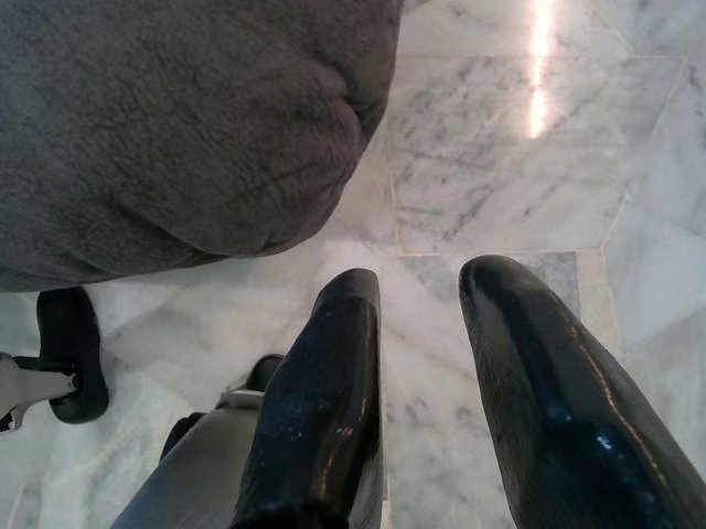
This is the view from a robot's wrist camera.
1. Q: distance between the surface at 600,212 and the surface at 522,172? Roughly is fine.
It's about 14 cm.
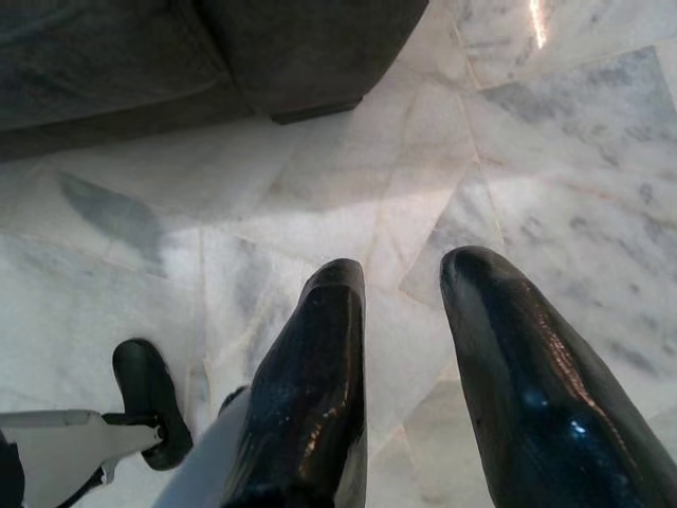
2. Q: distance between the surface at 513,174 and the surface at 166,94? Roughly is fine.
It's about 50 cm.
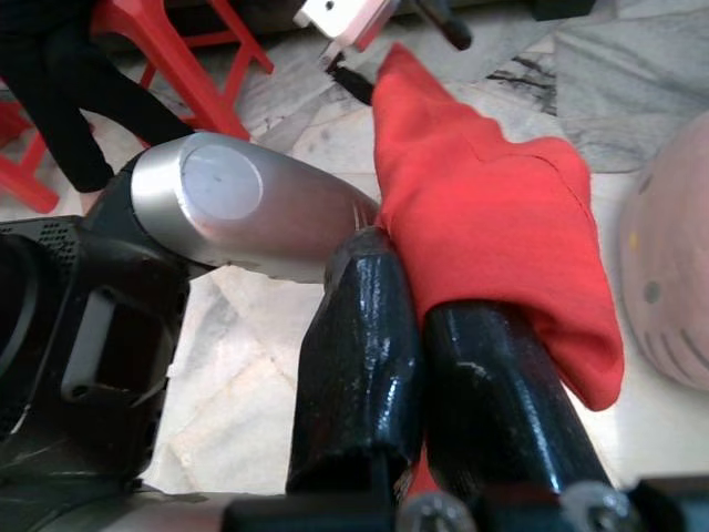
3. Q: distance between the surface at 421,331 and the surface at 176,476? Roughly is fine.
It's about 105 cm.
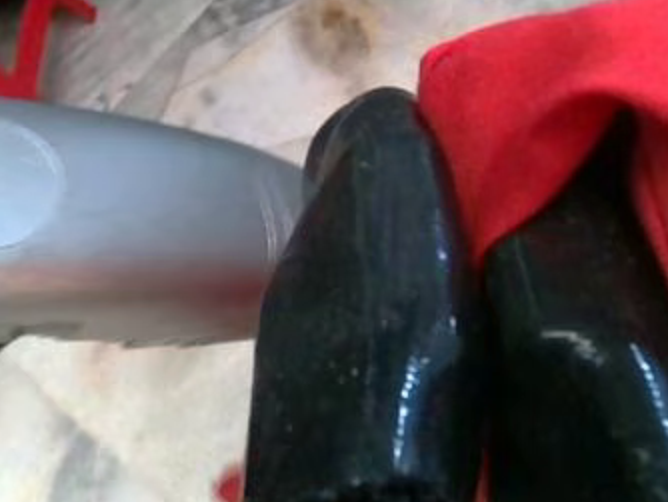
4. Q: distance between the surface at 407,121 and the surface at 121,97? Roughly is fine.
It's about 127 cm.
